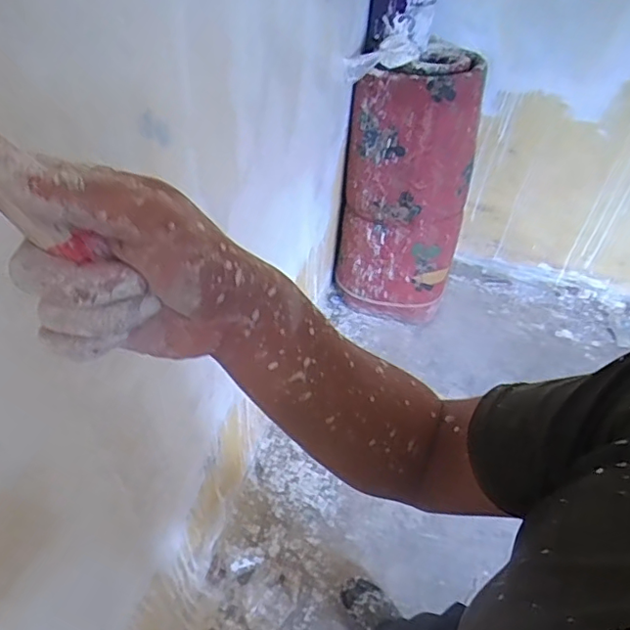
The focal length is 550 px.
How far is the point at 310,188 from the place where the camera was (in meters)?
1.383

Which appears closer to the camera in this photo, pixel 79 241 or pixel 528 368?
pixel 79 241

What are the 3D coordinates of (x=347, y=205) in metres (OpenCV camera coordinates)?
(0.102, -0.339, 1.710)

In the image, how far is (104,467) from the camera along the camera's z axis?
0.726 meters

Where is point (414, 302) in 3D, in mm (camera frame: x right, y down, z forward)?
(337, -41, 1868)

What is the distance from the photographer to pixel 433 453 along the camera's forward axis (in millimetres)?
375

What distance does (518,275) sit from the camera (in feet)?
6.975

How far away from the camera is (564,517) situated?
0.262 m

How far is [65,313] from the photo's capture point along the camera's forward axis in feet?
0.750

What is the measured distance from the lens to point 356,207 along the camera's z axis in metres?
1.696

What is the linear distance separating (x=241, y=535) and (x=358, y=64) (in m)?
1.234

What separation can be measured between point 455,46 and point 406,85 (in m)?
0.237

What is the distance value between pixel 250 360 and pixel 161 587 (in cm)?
93.2

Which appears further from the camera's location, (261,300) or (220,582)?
(220,582)

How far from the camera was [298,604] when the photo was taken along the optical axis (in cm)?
130.6

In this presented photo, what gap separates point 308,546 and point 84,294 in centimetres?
133.3

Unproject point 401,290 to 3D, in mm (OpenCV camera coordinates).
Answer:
(289, -83, 1842)

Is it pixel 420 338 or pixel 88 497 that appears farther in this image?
pixel 420 338

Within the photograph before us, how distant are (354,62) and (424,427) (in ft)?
4.037

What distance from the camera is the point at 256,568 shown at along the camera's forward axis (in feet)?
4.369

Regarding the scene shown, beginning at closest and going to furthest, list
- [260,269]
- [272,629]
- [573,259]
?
[260,269]
[272,629]
[573,259]

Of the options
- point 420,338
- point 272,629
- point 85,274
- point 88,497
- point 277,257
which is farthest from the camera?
point 420,338

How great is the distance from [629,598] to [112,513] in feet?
2.366
